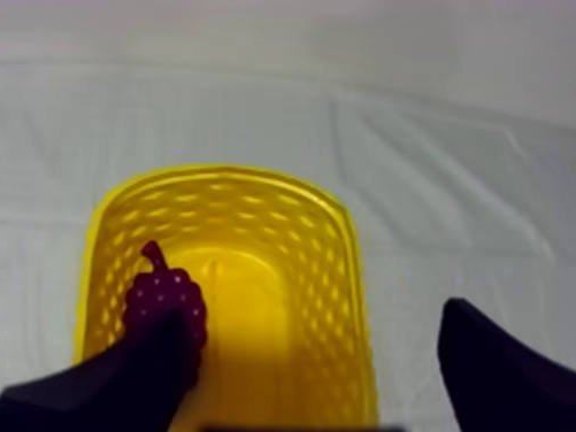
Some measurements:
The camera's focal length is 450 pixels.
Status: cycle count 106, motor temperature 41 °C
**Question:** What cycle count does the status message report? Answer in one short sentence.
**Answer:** The cycle count is 106.

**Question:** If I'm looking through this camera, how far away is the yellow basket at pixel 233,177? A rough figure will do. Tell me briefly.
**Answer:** 13 inches.

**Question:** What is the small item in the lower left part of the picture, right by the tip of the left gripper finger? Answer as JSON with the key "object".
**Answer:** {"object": "bunch of grapes"}

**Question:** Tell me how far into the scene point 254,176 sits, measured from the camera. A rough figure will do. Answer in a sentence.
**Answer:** The camera is 13 inches from point 254,176.

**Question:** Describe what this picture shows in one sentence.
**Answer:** A yellow plastic basket with a bunch of dark red toy grapes inside sits on a whitish covered surface, with dark gripper fingers at the lower edges.

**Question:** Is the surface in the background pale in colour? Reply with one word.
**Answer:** Yes

